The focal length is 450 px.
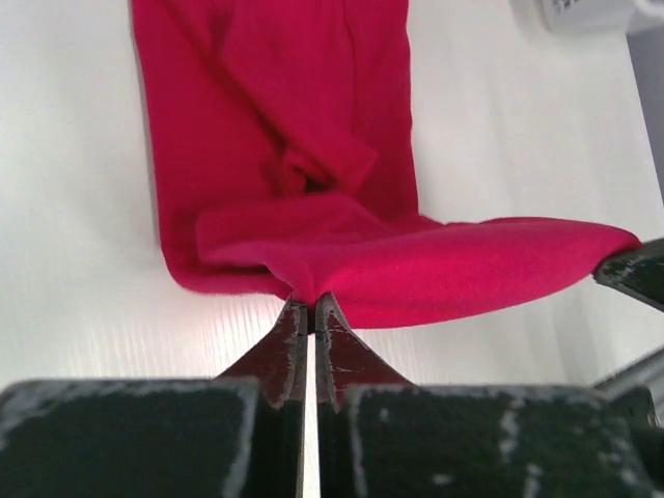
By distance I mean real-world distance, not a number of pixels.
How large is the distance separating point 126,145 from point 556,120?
46.8 cm

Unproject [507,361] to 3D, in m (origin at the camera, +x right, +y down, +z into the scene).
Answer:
(0.168, 0.108, 0.430)

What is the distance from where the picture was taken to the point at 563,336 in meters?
0.478

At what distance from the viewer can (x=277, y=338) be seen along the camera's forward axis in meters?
0.103

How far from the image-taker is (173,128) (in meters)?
0.289

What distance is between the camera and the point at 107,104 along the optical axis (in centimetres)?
27.3

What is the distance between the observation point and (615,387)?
0.509 m

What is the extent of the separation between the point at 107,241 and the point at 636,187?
2.092 ft

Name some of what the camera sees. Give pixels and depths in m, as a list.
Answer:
- red cloth [415,265]: 0.164 m

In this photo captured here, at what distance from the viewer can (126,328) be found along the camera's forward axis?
26.3cm

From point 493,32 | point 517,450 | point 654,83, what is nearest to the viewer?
point 517,450

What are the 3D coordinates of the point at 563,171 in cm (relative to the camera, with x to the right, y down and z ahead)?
(26.5, -8.8, 51.5)

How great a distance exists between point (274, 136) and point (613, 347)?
0.462 metres

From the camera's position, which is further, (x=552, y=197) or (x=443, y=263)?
(x=552, y=197)

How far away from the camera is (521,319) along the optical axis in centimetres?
44.7

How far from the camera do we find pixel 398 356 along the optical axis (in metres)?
0.364

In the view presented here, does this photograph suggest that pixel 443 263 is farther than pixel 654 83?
No

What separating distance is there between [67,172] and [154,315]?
99 mm
